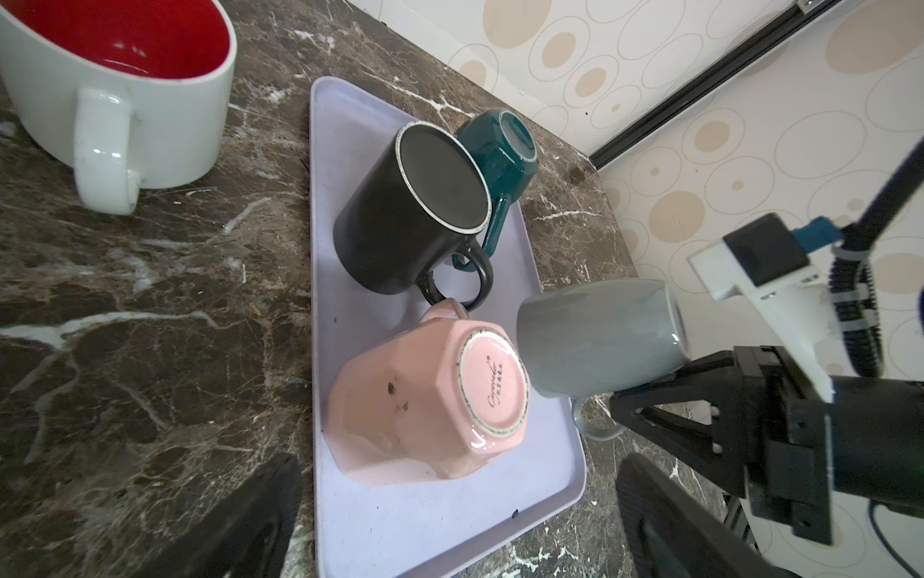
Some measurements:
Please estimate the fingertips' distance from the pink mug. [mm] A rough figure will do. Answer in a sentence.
I'd put it at 48 millimeters.

